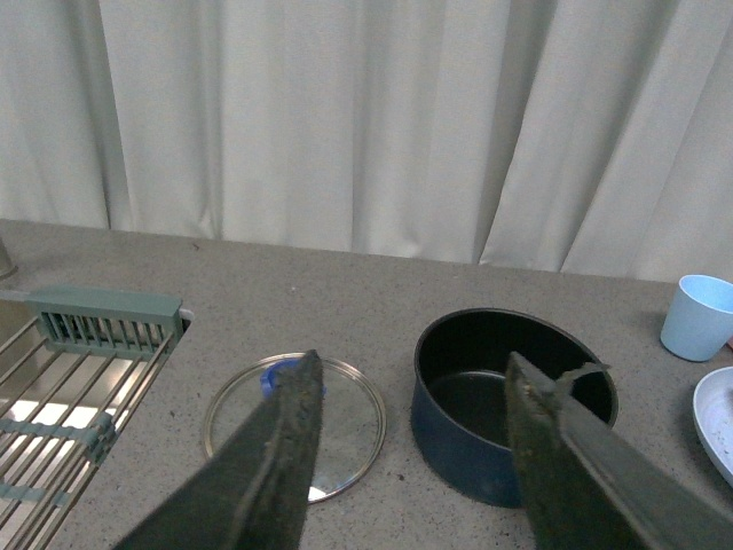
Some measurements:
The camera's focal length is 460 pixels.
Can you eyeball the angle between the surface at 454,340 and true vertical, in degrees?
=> about 3°
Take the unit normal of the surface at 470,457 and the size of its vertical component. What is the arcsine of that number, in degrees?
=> about 7°
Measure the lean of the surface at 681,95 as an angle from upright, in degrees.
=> about 1°
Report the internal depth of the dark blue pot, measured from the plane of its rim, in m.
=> about 0.081m
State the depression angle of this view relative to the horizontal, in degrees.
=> about 32°
